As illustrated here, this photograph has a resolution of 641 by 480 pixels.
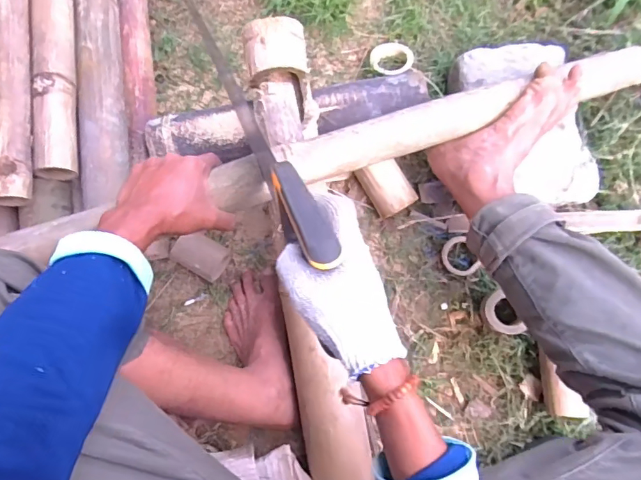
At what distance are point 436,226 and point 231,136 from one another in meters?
0.35

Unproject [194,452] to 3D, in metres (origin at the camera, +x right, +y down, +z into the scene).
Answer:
(-0.123, 0.209, 0.452)

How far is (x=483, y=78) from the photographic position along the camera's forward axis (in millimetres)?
720

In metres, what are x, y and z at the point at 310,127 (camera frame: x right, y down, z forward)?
(-0.014, -0.159, 0.651)

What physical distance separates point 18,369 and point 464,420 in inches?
23.67

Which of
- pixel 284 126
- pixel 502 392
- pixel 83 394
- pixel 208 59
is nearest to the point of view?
pixel 83 394

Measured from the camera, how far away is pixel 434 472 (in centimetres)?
33.0

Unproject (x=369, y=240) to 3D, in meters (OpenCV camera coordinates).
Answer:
(0.081, 0.001, 0.759)

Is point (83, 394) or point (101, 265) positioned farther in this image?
point (101, 265)

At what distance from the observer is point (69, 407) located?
0.33 m

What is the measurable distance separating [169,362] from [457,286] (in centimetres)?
45.4

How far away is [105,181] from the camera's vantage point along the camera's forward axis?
658 millimetres

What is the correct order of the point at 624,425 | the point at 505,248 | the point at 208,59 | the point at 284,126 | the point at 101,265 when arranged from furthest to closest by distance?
the point at 208,59
the point at 284,126
the point at 505,248
the point at 624,425
the point at 101,265

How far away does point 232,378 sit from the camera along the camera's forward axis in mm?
566

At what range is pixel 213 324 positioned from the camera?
74.2cm

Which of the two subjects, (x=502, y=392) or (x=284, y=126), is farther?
(x=502, y=392)

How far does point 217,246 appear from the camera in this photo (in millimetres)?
722

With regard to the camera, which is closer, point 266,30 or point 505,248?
point 505,248

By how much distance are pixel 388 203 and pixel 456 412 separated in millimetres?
335

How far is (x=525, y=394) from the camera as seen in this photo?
69.4 cm

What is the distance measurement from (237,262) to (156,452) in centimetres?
37.0

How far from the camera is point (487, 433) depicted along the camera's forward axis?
690mm

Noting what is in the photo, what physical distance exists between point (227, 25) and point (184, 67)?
114 millimetres
